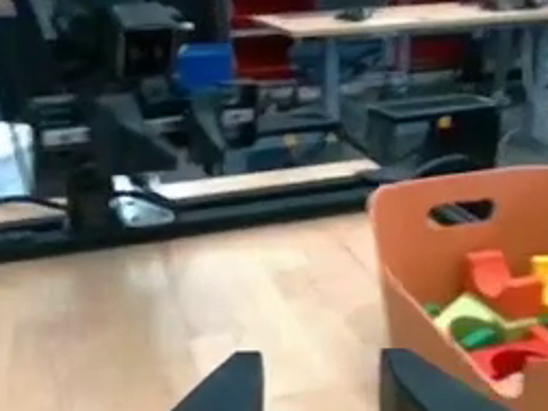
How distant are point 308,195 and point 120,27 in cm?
36.7

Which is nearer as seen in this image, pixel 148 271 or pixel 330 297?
pixel 330 297

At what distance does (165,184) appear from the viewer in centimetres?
92.5

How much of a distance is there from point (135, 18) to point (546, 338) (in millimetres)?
375

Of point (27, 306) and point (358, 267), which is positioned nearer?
point (27, 306)

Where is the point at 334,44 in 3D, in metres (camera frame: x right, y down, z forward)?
(0.283, -0.762, 3.425)

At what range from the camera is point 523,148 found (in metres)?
3.67

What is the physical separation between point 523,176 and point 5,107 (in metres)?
2.36

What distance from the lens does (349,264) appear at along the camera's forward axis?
2.254ft

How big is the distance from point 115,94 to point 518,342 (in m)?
0.34

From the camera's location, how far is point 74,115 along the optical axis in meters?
0.52

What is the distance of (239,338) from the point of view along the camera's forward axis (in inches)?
22.30

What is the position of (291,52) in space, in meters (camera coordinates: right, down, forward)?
(0.085, -0.803, 3.807)

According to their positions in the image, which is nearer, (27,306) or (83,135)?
(83,135)

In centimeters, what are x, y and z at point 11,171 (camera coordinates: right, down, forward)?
(-79.5, -9.9, 210.9)

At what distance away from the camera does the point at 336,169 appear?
92.8cm

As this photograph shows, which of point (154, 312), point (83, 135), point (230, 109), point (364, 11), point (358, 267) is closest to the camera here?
point (83, 135)

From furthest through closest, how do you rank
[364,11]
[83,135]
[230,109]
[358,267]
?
[364,11], [358,267], [230,109], [83,135]

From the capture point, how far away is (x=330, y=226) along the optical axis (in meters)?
0.78

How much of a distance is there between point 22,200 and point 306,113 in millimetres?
1825

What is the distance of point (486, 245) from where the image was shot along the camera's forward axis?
56.1 cm

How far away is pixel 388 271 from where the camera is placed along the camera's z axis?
0.54 metres

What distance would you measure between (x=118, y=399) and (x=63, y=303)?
0.17 metres
